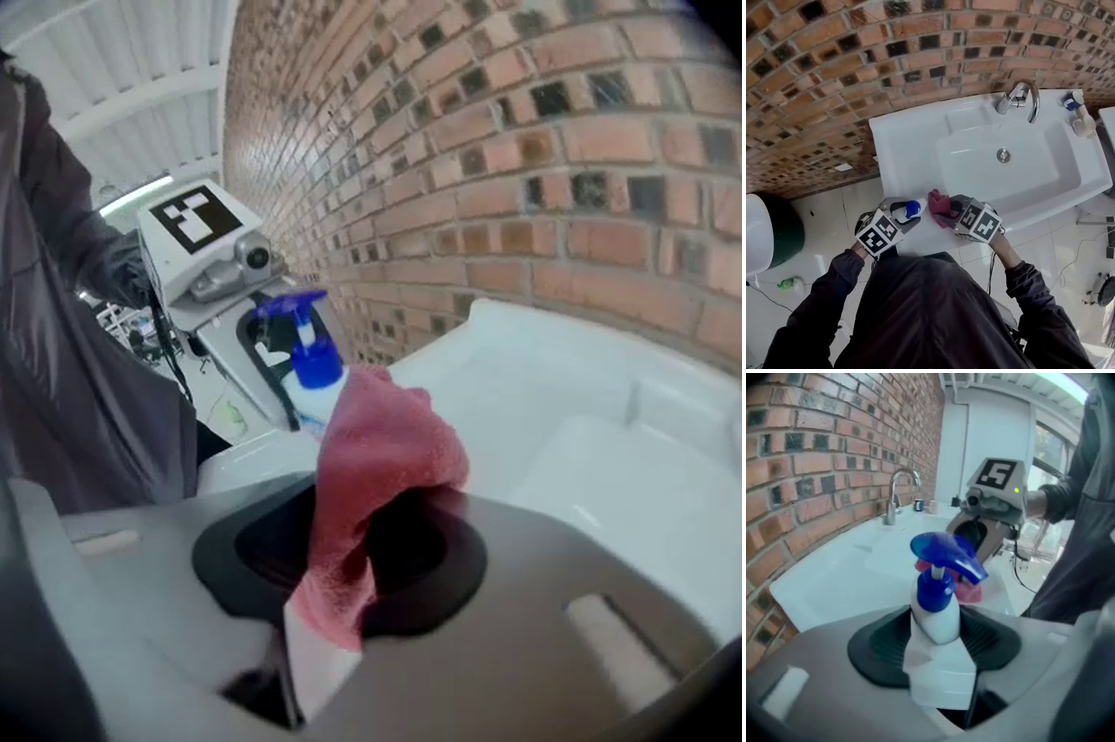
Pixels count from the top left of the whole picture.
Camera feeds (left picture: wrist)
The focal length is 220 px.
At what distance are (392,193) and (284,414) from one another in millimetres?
517

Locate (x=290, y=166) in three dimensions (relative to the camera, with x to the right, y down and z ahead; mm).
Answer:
(-301, -840, 655)

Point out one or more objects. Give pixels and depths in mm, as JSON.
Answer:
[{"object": "soap dispenser", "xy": [312, 369], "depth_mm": 117}, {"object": "pink-red cloth", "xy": [374, 477], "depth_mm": 74}]

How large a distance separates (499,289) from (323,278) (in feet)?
2.56

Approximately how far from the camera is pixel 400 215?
1.401 feet

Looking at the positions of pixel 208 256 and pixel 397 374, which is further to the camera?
pixel 397 374

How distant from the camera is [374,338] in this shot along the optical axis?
0.81 meters

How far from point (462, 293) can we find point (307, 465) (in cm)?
40.9

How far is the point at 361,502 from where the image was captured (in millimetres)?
73

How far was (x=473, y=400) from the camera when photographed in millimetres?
258

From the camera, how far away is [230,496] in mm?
63

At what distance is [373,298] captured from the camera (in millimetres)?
686

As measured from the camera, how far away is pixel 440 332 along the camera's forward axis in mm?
521

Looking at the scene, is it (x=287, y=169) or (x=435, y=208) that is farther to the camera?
(x=287, y=169)

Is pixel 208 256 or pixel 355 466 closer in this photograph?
pixel 355 466

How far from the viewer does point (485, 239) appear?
32.0cm

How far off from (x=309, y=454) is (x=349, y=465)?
17.5cm

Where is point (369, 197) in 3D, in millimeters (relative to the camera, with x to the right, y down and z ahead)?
(10, -432, 462)
